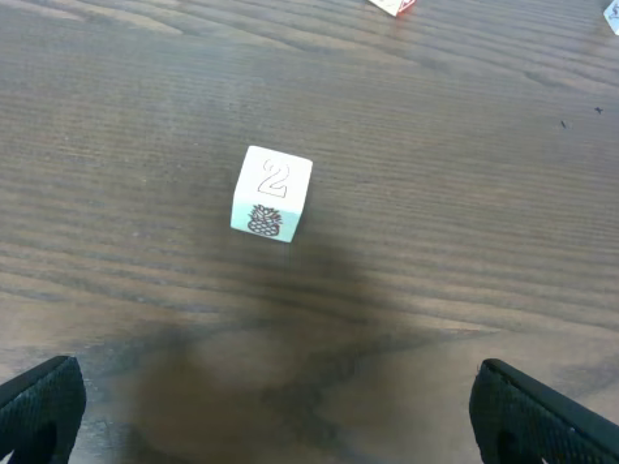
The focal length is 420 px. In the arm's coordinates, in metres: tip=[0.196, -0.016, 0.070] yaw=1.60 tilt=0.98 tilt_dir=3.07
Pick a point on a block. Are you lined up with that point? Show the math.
Block: pixel (273, 185)
Spot straight below the gripper: (240, 418)
Error right in the picture ≈ 0.007 m
Error up in the picture ≈ 0.089 m
Picture right, in the arm's axes = (cos(yaw), sin(yaw)) = (cos(1.60), sin(1.60)) = (-0.029, 1.000)
Picture up, in the arm's axes = (-sin(yaw), cos(yaw)) = (-1.000, -0.029)
Move = error right × picture right + error up × picture up = 0.007 × (-0.029, 1.000) + 0.089 × (-1.000, -0.029) = (-0.089, 0.004) m
Goal = tip + move = (0.196, -0.016) + (-0.089, 0.004) = (0.107, -0.012) m
Length of the move = √((-0.089)² + 0.004²) = 0.089 m
Lined up (within 0.02 m)? 0.089 ≥ 0.02, so no
